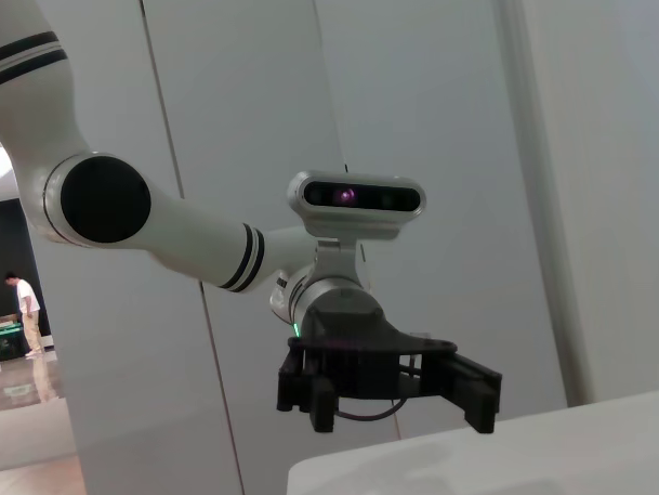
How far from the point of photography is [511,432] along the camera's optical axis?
69.1 cm

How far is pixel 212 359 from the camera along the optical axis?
1.587 m

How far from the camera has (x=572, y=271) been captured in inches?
56.41

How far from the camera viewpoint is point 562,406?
1.557m

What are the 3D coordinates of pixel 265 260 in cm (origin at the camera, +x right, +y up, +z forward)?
(-6.3, -1.3, 64.1)

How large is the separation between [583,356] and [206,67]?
1089 millimetres

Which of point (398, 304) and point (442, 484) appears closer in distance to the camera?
point (442, 484)

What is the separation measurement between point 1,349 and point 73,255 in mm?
4087

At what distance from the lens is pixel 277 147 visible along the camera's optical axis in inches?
60.64

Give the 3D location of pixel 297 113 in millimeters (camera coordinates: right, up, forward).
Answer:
(-76, 313, 1526)

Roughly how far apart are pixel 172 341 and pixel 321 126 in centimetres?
62.6

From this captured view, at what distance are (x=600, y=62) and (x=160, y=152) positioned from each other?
97.3 cm

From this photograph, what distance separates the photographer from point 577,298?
57.08 inches

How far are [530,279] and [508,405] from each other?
30.9cm

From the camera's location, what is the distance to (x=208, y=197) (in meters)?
1.561

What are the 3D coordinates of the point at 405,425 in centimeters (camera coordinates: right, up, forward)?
(18.5, -43.4, 160.8)

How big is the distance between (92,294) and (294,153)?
1.916 ft

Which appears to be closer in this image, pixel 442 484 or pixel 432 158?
pixel 442 484

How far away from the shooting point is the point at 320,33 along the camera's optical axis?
1.484 m

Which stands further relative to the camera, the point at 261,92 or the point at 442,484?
the point at 261,92

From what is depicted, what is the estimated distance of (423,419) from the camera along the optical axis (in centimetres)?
160.6
